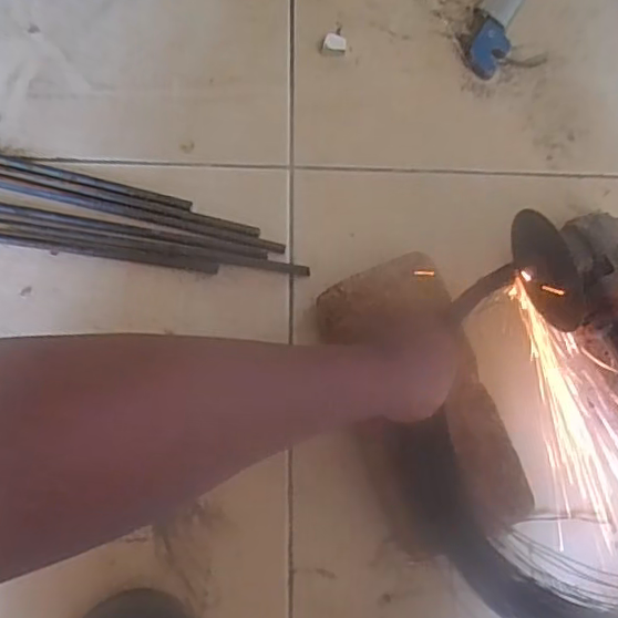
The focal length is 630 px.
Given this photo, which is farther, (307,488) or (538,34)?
(538,34)

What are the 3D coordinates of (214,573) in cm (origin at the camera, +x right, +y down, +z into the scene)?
(-7.4, 20.6, 49.4)

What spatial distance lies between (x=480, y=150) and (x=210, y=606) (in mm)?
447

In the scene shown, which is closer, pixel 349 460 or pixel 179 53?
pixel 349 460

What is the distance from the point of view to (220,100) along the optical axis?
56.9 cm

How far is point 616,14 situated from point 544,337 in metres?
0.33

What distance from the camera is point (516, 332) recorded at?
495 mm

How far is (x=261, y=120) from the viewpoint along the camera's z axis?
570mm

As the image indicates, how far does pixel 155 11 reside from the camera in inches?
22.68

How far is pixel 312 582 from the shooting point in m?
0.50

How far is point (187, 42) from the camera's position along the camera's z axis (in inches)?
22.53

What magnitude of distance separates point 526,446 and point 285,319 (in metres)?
0.22

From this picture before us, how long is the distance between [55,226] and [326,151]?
24.3 centimetres

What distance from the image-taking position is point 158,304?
20.96 inches

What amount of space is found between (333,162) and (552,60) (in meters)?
0.23

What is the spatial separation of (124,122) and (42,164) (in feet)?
0.26

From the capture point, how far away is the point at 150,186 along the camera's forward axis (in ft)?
1.79

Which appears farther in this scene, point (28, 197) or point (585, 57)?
point (585, 57)

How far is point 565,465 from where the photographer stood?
20.09 inches

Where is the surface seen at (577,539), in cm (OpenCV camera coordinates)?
(22.0, 18.9, 51.9)

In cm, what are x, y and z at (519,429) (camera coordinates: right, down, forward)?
(17.0, 9.7, 51.1)
